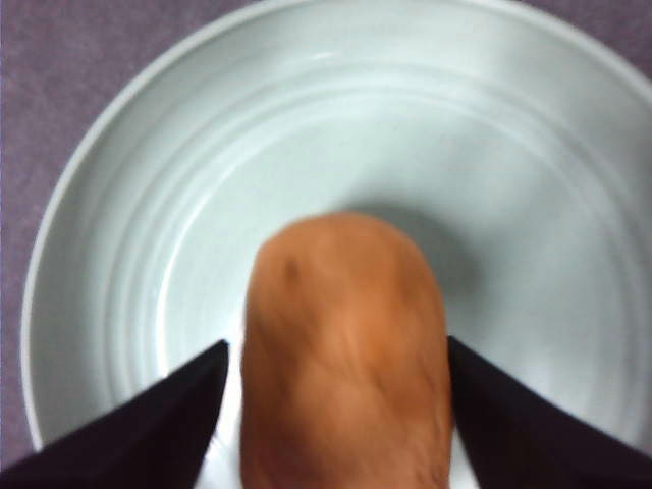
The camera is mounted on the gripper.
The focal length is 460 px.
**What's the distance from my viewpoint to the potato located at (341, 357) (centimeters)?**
9.9 cm

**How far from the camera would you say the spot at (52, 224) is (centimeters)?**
14.0 cm

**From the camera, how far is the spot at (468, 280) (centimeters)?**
13.9 cm

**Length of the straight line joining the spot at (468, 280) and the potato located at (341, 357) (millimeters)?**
58 mm

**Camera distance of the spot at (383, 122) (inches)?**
5.6 in

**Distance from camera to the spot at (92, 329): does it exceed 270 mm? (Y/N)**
N

